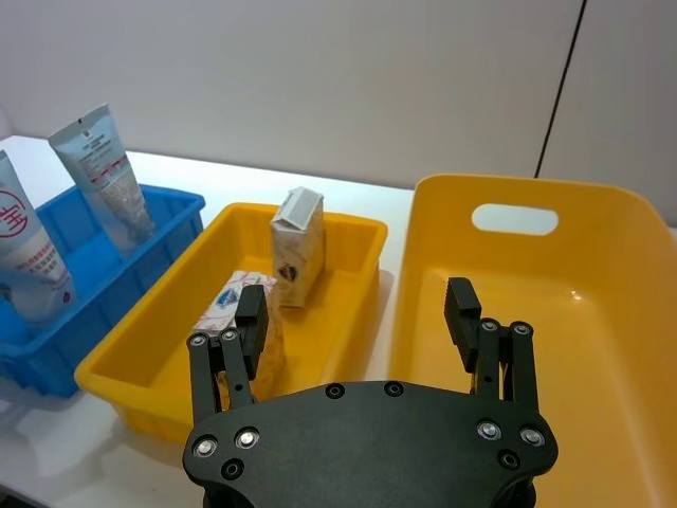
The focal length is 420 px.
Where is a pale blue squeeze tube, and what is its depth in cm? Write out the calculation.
Position in the image: (88, 145)
Opposite edges: (85, 198), (132, 168)
Size in the image = sqrt((132 - 85)^2 + (198 - 168)^2) = 56 px
True size: about 5.6 cm
Distance = focal length * true size / size in the image = 420 * 5.6 / 56 = 42.0 cm
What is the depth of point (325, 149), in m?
0.63
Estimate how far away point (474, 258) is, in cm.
44.6
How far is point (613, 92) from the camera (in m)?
0.47
